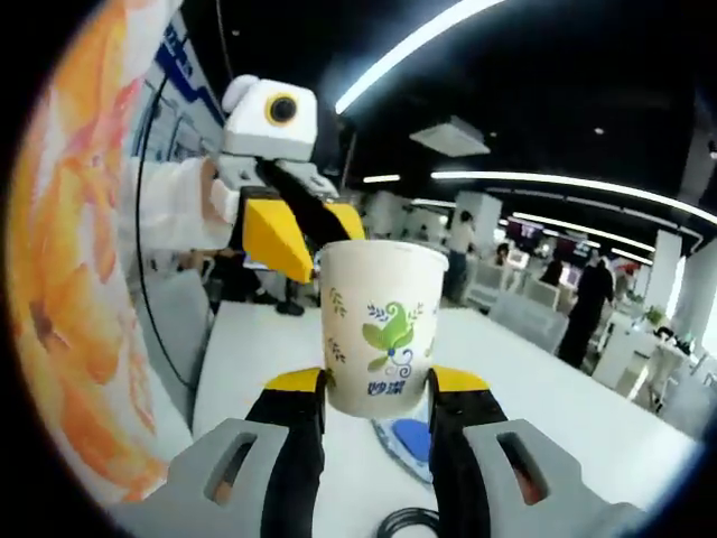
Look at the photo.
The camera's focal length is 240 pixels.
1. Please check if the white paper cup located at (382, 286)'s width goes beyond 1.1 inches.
Yes.
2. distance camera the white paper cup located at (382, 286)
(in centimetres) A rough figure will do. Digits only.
9
